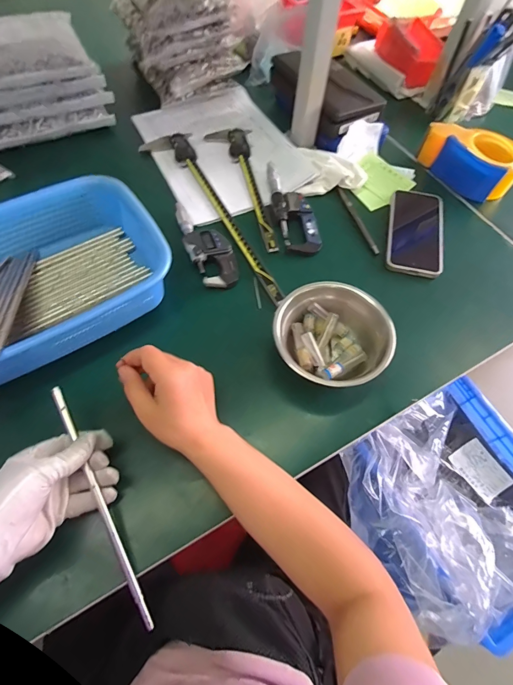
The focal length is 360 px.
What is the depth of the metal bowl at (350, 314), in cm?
41.6
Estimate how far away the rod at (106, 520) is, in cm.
32.2
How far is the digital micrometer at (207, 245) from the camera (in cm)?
49.6
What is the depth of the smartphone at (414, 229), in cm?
52.6
